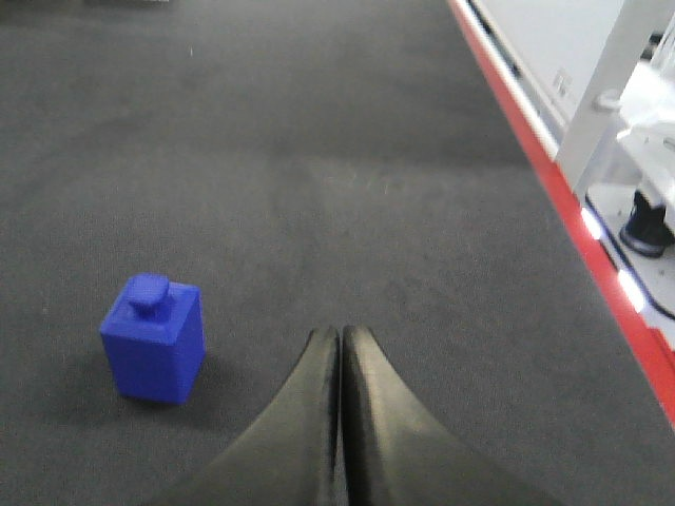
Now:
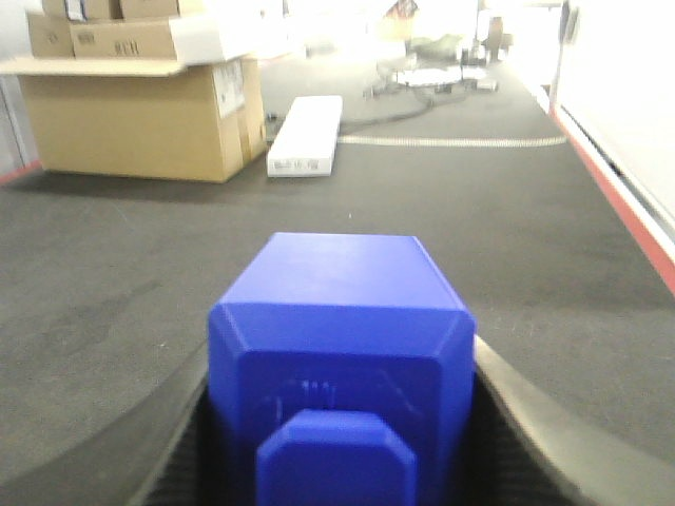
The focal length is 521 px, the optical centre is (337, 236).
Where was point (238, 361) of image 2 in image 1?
moved
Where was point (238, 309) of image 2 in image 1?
moved
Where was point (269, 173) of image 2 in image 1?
out of view
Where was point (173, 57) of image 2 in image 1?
out of view
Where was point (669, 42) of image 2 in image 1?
out of view
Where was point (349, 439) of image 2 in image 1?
moved
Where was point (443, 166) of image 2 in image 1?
[305, 0]
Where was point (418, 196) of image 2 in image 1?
[274, 34]
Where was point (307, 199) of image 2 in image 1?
[136, 28]
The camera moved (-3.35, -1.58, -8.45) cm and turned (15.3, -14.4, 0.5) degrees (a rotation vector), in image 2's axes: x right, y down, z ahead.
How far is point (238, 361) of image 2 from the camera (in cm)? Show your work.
Match in image 1: it moved, so can't triangulate
Depth ≈ 8.4 cm
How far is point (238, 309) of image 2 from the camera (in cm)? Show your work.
Match in image 1: it moved, so can't triangulate
Depth ≈ 9.4 cm
